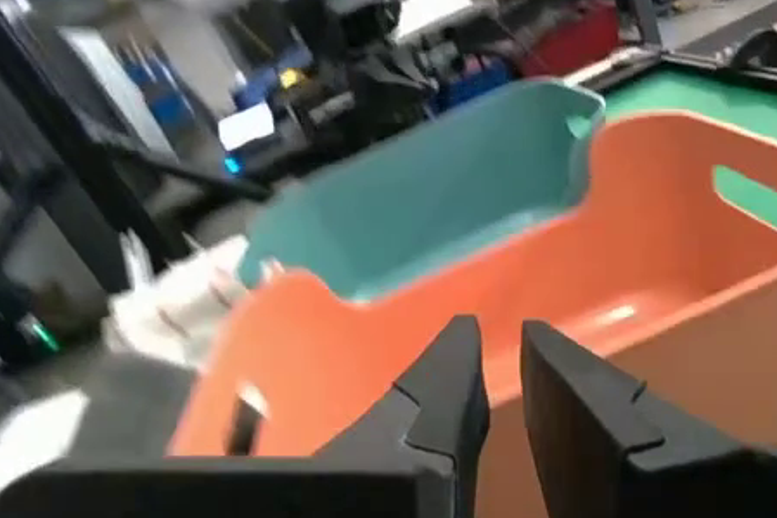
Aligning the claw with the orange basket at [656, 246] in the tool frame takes 12.0 cm right and 6.9 cm down.
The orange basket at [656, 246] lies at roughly 35.1 cm from the camera.
